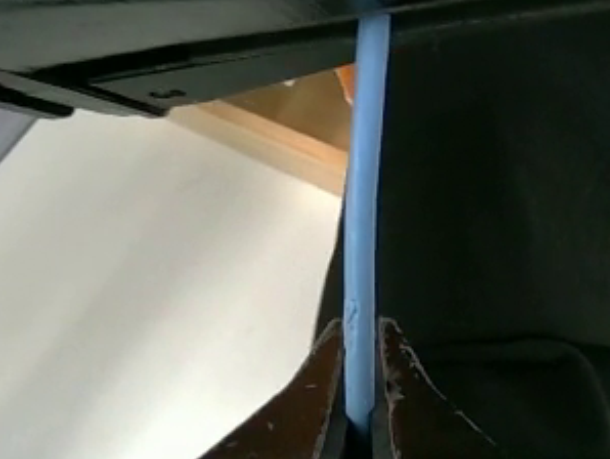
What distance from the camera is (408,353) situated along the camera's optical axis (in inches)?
4.79

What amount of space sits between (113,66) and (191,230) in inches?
23.04

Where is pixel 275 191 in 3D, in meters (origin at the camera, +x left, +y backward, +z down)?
(0.024, -0.679, -0.032)

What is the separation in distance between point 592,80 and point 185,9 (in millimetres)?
180

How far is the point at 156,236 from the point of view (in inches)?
27.44

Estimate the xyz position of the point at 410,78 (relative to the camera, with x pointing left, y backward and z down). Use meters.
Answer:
(-0.029, -0.217, -0.041)

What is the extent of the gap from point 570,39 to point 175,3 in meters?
0.179

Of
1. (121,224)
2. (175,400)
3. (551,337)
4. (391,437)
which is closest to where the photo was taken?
(391,437)

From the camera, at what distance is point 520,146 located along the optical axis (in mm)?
219

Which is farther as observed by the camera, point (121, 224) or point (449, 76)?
point (121, 224)

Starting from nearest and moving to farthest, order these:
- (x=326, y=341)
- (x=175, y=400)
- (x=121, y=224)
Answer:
(x=326, y=341) → (x=175, y=400) → (x=121, y=224)

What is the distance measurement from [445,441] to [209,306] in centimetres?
56.2

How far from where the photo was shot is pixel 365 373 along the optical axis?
11.0 cm

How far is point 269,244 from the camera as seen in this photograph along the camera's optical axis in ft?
2.142

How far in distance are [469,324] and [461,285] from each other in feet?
0.034

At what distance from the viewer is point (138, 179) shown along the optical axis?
739 millimetres

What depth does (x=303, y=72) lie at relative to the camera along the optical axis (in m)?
0.112

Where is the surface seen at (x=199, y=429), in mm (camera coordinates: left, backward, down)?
(75, -589, 144)

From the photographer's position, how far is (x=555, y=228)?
219 millimetres

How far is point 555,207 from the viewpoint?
220mm

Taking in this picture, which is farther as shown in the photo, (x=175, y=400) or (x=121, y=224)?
(x=121, y=224)

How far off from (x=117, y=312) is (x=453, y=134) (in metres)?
0.502

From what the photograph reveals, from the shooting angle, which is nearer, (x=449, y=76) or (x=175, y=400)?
(x=449, y=76)
